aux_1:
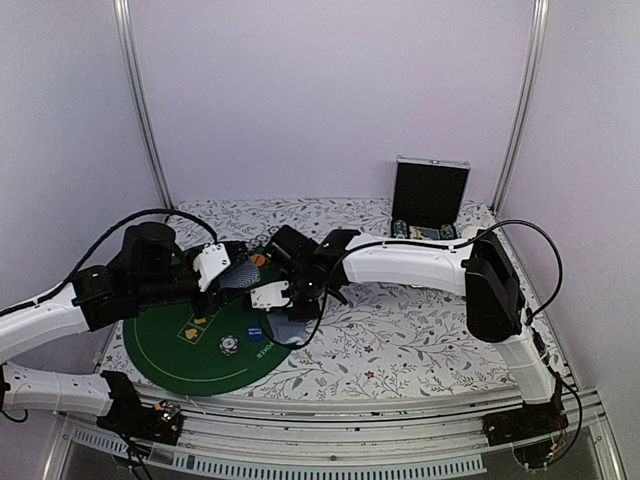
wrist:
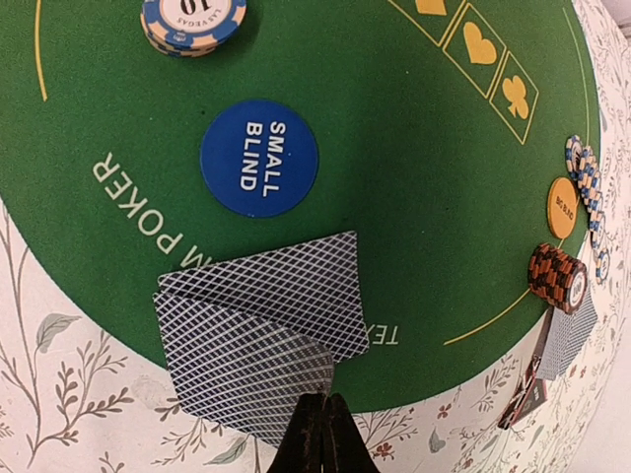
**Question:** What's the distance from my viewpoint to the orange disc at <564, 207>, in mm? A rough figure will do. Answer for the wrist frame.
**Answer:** The camera is 217 millimetres from the orange disc at <564, 207>.

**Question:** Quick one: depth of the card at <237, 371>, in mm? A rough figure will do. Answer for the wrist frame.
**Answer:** Roughly 125 millimetres.

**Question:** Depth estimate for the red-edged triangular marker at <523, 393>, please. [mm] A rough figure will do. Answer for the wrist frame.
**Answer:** I'd estimate 220 millimetres.

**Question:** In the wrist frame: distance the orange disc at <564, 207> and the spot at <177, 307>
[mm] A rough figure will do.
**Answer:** Just about 274 millimetres.

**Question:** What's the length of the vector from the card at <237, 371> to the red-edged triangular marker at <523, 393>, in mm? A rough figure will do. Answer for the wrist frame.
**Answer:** approx 235 millimetres

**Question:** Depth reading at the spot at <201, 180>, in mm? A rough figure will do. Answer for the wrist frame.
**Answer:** Somewhere near 126 millimetres.

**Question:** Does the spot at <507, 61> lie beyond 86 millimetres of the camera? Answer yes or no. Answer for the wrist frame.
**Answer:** Yes.

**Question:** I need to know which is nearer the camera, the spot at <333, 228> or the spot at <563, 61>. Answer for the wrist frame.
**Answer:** The spot at <333, 228>, I think.

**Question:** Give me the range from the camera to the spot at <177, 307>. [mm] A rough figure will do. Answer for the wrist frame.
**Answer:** 122 millimetres.

